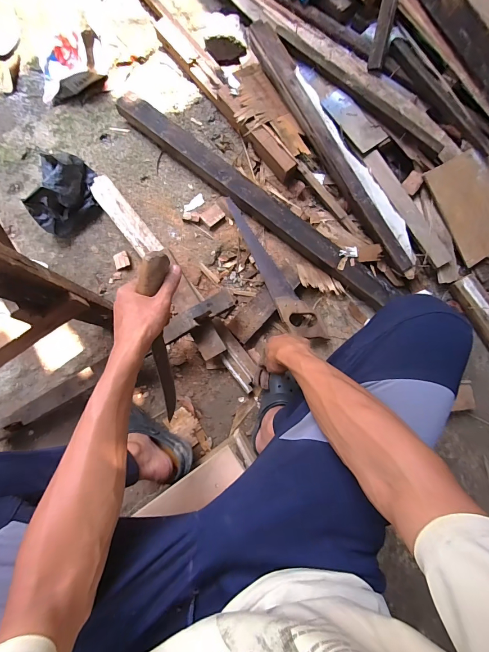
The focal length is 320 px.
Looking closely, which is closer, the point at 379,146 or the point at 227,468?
the point at 227,468

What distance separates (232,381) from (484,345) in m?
0.66

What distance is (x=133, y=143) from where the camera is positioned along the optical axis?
2.825ft

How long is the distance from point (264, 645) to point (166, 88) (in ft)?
3.82

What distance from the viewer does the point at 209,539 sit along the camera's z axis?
36.8cm

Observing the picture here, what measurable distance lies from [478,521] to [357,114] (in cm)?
91.9

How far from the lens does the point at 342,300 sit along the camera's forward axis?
822 mm

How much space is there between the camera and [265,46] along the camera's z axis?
77.8cm

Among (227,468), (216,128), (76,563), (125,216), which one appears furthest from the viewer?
(216,128)

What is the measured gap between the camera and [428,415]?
370mm

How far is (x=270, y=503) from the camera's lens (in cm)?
39.7

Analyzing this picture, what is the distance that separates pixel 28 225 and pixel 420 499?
3.230 ft

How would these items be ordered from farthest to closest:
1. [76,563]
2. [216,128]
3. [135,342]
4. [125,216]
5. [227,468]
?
1. [216,128]
2. [125,216]
3. [227,468]
4. [135,342]
5. [76,563]

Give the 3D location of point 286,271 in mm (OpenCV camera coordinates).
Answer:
(106, -136, 794)

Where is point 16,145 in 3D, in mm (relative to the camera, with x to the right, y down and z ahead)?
(-613, -485, 849)

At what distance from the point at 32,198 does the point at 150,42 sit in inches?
23.80

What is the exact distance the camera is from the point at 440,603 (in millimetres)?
223

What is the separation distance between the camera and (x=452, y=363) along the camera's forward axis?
1.267 feet

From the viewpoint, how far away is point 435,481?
0.881 feet

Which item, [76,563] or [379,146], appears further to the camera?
[379,146]

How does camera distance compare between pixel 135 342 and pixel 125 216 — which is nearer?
pixel 135 342

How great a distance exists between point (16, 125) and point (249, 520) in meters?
1.12

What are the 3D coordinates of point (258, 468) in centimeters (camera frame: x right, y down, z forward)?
(1.9, 18.5, 41.0)
